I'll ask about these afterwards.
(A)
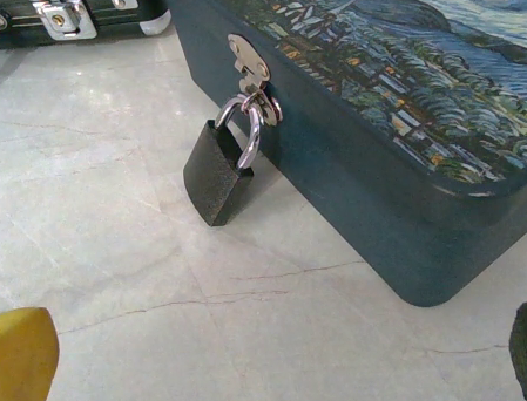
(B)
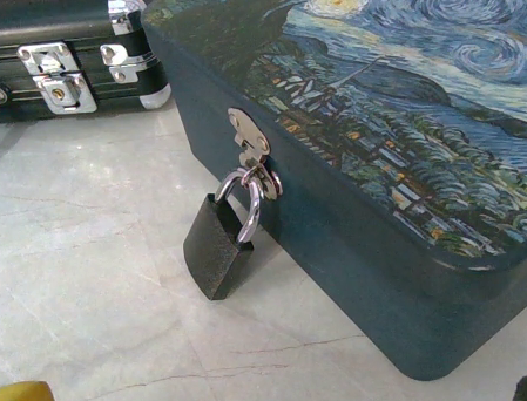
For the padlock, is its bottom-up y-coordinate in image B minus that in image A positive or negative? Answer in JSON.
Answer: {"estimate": "negative"}
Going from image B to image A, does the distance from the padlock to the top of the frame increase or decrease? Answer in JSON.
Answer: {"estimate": "decrease"}
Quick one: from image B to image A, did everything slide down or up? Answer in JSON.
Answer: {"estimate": "up"}
